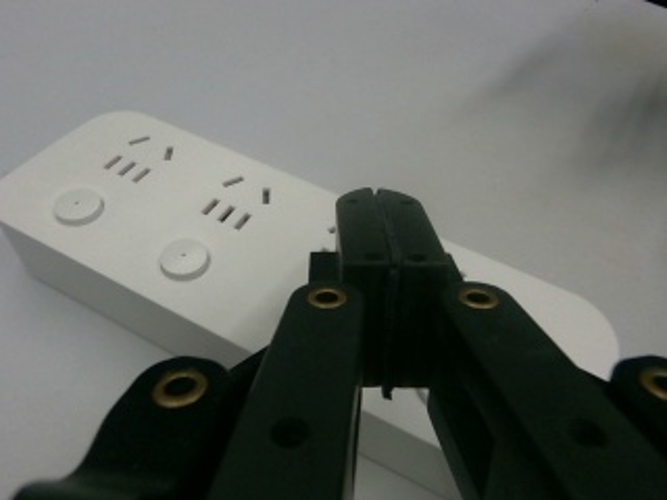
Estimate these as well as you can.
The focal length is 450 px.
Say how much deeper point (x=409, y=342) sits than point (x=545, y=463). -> Around 0.036 m
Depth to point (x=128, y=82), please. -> Around 0.244 m
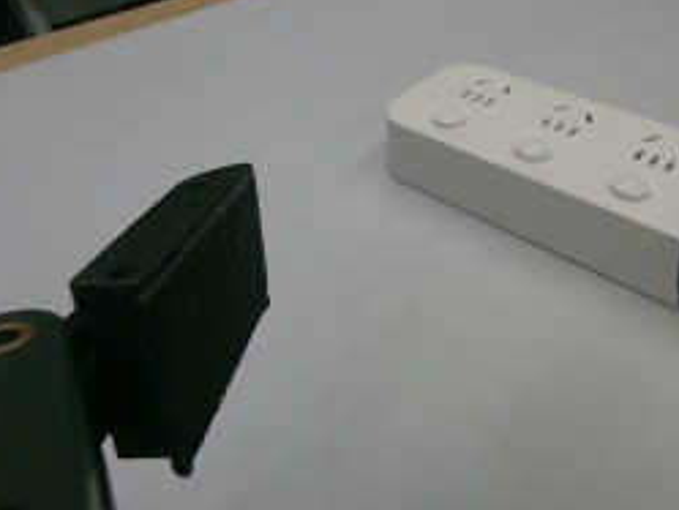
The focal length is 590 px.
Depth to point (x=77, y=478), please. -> Around 0.056 m
